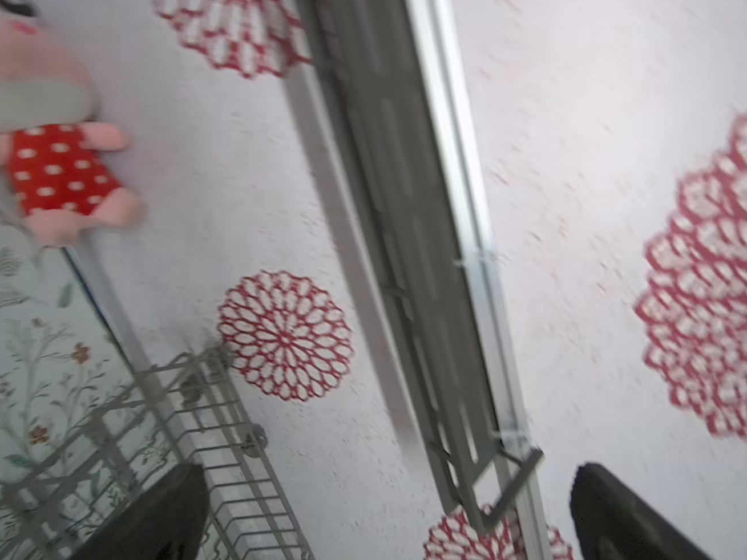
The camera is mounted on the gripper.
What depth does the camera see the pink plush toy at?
309 mm

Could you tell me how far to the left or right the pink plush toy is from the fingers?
left: 311 mm

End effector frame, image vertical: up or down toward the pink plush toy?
up

